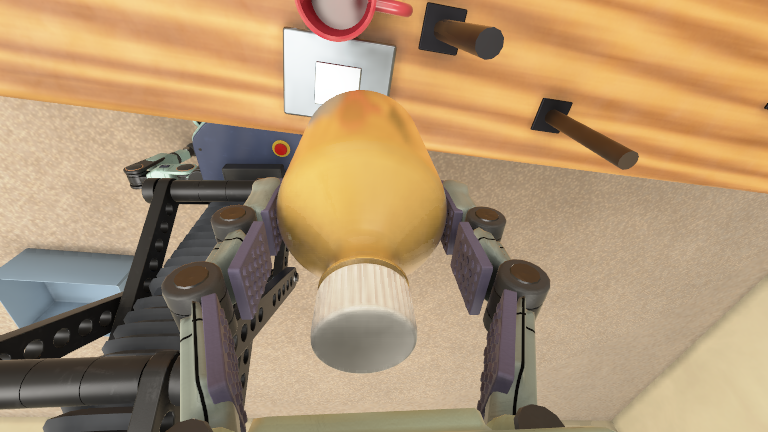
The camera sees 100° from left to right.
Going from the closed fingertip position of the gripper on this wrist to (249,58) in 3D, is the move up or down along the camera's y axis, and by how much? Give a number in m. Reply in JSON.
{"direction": "up", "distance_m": 0.170}

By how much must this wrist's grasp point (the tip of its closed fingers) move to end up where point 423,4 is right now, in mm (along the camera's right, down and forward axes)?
(50, -218, 192)

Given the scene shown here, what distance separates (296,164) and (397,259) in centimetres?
5.0

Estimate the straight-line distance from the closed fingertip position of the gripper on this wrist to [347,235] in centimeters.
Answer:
3.7

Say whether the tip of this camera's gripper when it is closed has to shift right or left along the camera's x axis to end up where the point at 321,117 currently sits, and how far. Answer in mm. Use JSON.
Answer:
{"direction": "left", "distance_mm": 20}

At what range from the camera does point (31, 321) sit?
1.389 metres

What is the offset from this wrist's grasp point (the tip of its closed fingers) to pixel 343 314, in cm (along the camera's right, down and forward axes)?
(-0.1, 2.3, -6.3)

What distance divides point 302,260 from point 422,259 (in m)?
0.047

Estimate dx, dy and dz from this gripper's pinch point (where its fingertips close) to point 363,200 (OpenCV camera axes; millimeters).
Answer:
(2, -5, -34)

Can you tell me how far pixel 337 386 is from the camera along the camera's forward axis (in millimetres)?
2055

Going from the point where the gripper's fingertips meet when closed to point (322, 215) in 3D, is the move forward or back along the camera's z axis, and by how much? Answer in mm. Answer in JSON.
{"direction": "back", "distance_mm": 32}

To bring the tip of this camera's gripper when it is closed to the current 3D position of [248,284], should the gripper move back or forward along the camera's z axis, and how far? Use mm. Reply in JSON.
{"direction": "back", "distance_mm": 41}

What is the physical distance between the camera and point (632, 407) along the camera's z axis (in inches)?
95.14

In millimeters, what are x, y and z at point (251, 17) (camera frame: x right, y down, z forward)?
(-135, -202, 328)

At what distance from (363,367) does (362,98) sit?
123 millimetres

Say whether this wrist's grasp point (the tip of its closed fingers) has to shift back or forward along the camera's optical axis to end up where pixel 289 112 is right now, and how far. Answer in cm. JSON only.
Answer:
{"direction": "forward", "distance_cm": 23.4}

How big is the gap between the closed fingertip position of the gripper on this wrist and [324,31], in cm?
22.7

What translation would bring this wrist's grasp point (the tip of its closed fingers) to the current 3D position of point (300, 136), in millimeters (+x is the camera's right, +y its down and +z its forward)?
(-214, -212, 720)

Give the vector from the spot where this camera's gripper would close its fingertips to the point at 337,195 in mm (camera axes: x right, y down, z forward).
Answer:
(-6, -7, -33)

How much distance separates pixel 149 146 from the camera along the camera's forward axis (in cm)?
114.2
